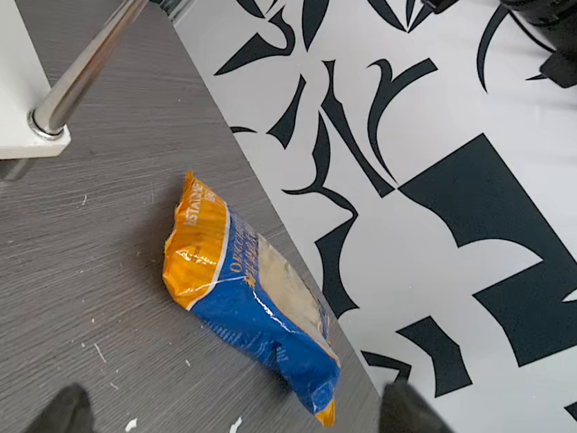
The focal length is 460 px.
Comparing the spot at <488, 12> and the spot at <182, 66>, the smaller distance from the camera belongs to the spot at <488, 12>.
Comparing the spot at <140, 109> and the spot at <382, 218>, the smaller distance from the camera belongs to the spot at <140, 109>.
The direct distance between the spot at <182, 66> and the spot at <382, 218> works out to 39.2 centimetres.
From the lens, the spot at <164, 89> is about 64.8 centimetres away.
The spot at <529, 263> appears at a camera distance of 66.8 centimetres.
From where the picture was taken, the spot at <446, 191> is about 69.5 centimetres away.
